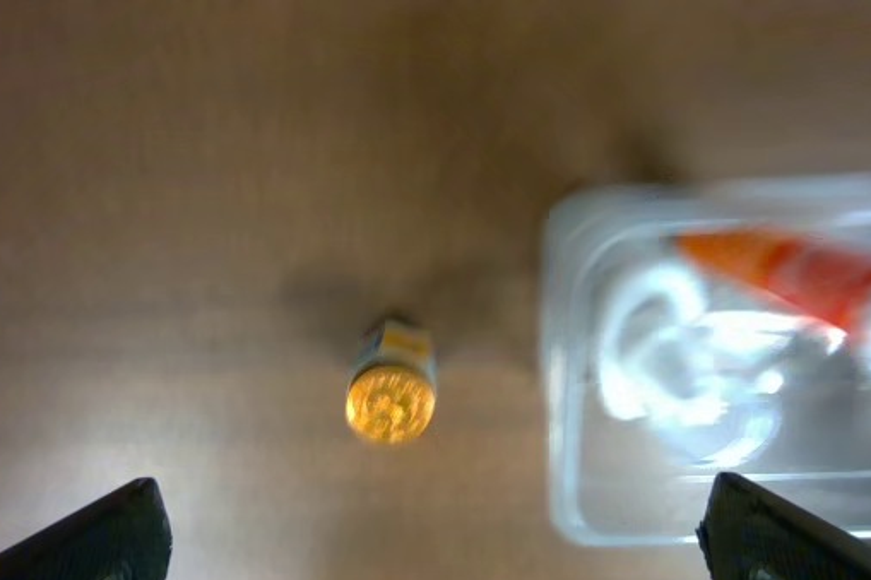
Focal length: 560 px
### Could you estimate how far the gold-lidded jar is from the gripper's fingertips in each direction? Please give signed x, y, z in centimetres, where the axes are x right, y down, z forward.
[-2.1, 0.0, 14.8]

